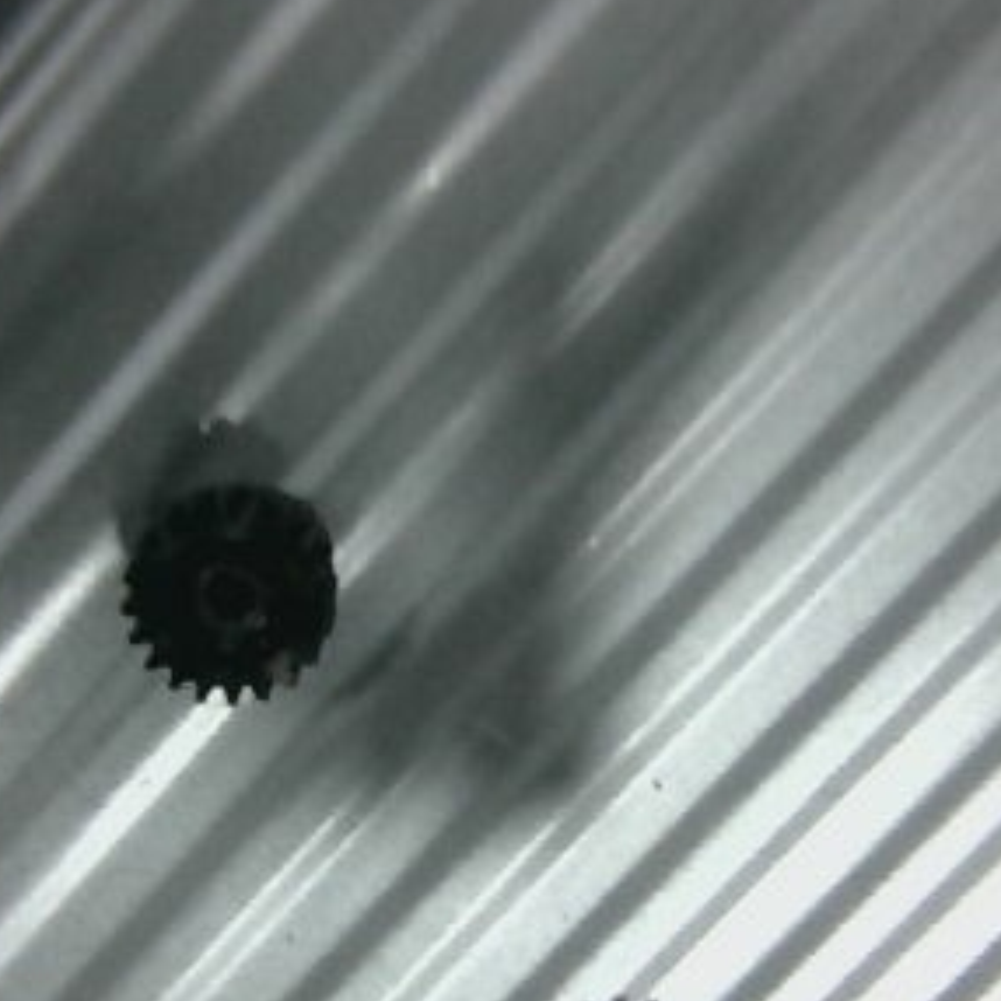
the small black bearing gear at [232, 579] broader than 9 mm
(A) No (B) Yes
Answer: B
